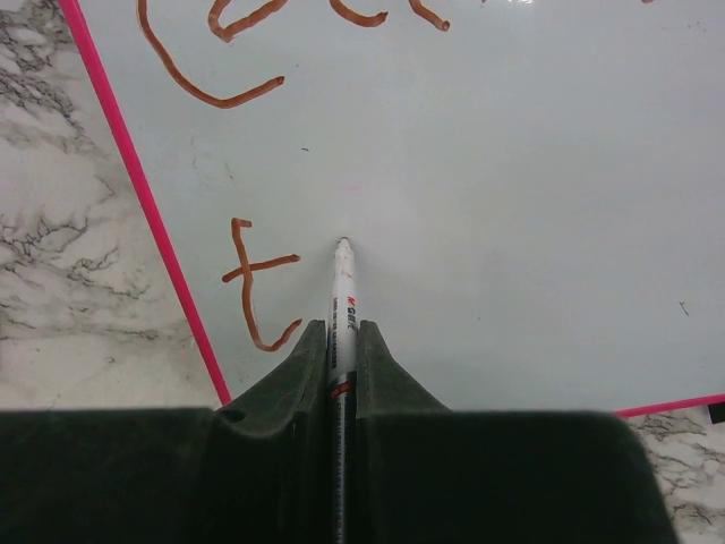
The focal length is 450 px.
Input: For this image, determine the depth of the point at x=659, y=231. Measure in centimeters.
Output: Seen from the camera, the point at x=659, y=231 lies at a depth of 19.8 cm.
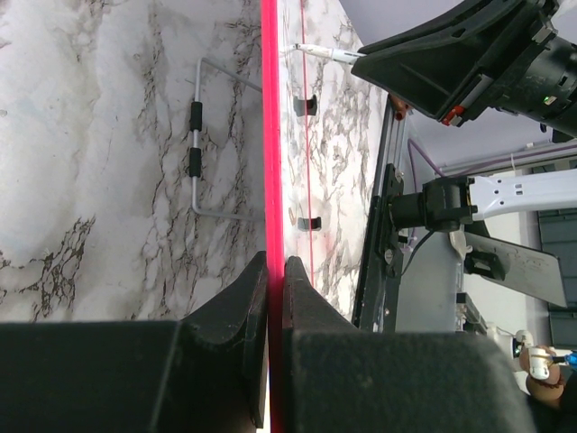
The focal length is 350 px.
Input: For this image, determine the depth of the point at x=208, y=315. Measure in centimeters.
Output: Seen from the camera, the point at x=208, y=315 lies at a depth of 8.3 cm.
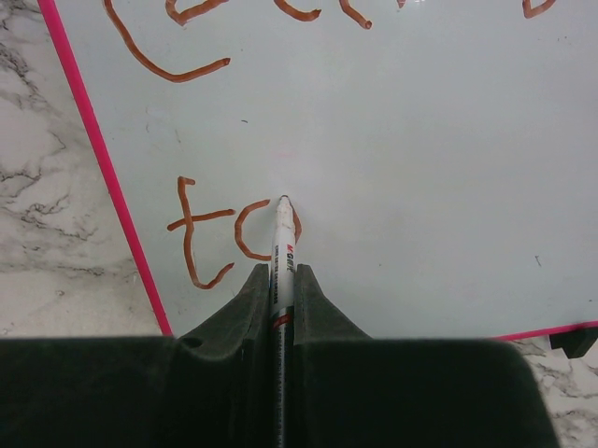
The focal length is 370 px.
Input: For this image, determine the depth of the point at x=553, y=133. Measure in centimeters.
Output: Seen from the camera, the point at x=553, y=133 lies at a depth of 18.8 cm.
